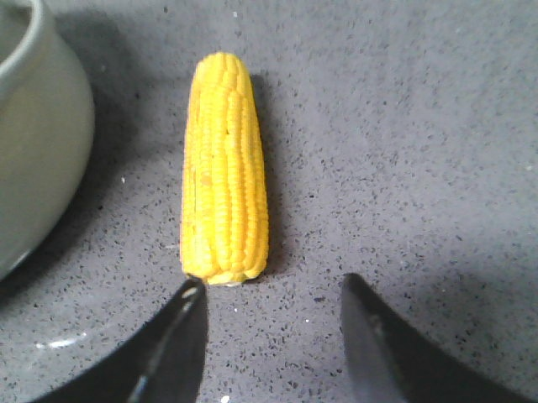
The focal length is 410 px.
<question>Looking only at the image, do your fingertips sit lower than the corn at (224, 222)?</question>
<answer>Yes.</answer>
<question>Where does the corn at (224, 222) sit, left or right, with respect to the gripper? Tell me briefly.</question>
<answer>Left.</answer>
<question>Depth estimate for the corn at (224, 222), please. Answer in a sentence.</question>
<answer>The depth is 22.1 centimeters.</answer>
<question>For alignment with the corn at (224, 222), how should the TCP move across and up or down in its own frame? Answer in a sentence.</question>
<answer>It's 2.5 centimeters left and 2.2 centimeters down.</answer>
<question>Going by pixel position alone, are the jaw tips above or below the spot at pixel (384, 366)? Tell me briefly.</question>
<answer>The jaw tips appear above the spot at pixel (384, 366) in the picture.</answer>
